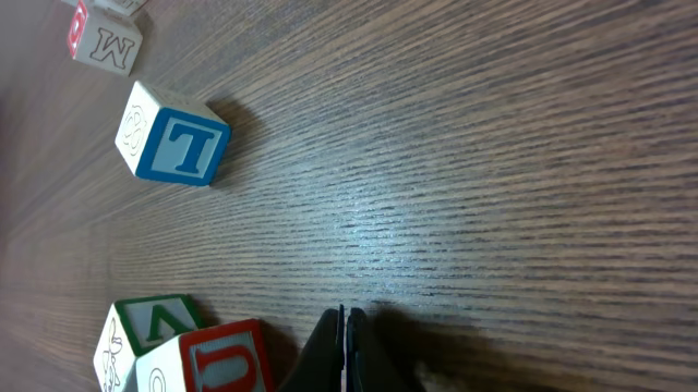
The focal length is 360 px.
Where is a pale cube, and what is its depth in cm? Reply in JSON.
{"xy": [172, 136], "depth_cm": 13.2}
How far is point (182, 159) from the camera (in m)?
0.140
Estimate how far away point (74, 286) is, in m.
0.257
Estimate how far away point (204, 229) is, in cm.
15.4
